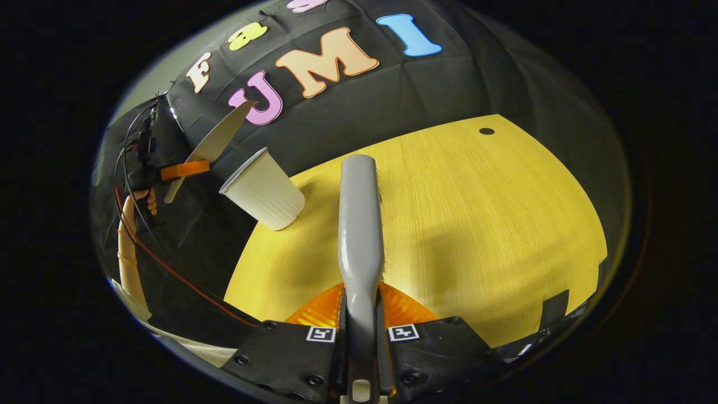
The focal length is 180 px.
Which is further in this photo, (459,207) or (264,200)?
(264,200)

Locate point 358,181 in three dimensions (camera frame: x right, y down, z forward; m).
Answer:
(-0.001, -0.023, 0.144)

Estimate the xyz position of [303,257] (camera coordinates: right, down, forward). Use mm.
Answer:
(-141, 145, 415)

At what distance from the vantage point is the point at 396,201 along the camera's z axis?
1.375 ft

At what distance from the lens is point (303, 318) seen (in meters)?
0.080

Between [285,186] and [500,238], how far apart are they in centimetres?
55.6

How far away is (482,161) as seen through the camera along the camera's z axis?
0.378 m

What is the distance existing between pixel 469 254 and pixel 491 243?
0.045m

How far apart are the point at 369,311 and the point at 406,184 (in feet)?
1.290

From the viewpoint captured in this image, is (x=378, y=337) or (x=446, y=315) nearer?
(x=378, y=337)

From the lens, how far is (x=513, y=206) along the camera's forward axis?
0.258 m

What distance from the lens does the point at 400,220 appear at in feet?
1.227

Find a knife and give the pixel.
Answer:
(215, 143)

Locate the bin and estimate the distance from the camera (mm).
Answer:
[263,191], 456 mm

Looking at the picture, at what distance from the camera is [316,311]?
3.50 inches

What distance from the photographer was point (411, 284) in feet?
0.862

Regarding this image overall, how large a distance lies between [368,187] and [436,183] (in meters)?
0.319

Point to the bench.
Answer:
(477, 236)

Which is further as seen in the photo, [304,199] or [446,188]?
[304,199]

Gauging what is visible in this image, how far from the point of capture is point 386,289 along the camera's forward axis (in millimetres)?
116
